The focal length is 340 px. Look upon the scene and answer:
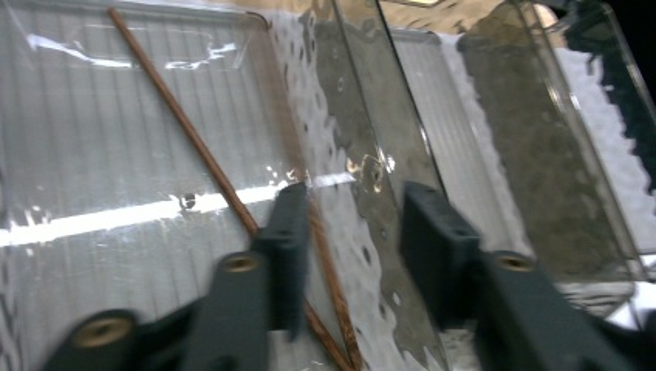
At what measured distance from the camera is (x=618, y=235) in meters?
0.24

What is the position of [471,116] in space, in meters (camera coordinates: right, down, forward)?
(0.136, -0.066, 0.318)

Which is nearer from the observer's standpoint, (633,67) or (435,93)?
(435,93)

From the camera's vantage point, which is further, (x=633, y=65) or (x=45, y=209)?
(x=633, y=65)

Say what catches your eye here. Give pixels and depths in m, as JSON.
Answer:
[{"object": "chopstick", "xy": [192, 135], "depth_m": 0.191}]

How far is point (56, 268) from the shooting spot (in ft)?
0.49

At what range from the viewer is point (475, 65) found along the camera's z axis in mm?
318

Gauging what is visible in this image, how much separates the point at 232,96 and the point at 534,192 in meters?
0.26

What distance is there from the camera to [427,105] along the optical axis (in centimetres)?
29.6

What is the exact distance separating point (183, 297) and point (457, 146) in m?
0.25

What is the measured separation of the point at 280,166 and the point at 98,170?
9.7 cm

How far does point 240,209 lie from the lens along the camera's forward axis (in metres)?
0.19

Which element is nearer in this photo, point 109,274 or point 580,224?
point 109,274

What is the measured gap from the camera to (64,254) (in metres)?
0.15

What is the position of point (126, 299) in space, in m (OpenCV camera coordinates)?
(-0.095, 0.054, 0.157)

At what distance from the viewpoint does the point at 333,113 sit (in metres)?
0.18

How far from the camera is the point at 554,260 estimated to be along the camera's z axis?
11.06 inches

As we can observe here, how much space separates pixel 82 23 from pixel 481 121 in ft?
1.02
